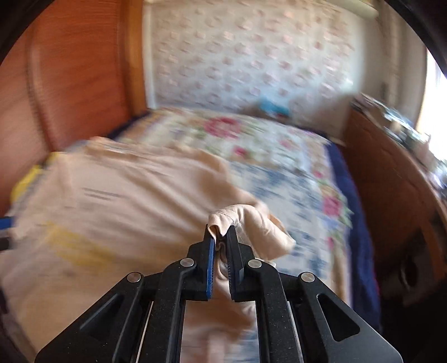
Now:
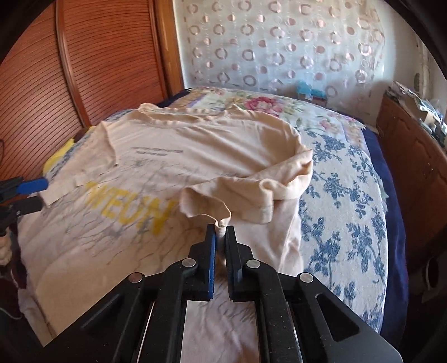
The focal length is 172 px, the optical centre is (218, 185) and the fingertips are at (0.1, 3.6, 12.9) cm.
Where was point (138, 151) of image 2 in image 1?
[88, 193]
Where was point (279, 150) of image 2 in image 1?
[215, 193]
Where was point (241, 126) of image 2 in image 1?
[182, 167]
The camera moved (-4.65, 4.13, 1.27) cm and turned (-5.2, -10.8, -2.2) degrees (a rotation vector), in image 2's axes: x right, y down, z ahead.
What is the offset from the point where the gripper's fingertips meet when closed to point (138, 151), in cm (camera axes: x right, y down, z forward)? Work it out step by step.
Match in image 1: (88, 193)
Lens distortion: too large to triangulate
Depth ~ 27.3 cm
Right of the camera ~ -14.0 cm
Down from the camera ~ -6.0 cm
From the fingertips = (right, down, depth) - fingertips = (-14.0, -6.0, 27.3) - (0.1, 3.6, 12.9) = (-14.1, -9.6, 14.4) cm
Would closing now pinch that exact spot? no
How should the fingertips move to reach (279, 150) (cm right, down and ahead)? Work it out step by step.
Match in image 1: (215, 193)
Lens distortion: too large to triangulate
Depth ~ 22.9 cm
Right of the camera ~ 8.5 cm
Down from the camera ~ -4.9 cm
From the fingertips = (right, down, depth) - fingertips = (8.5, -4.9, 22.9) - (0.1, 3.6, 12.9) = (8.4, -8.5, 10.0) cm
Would closing now pinch that exact spot? no
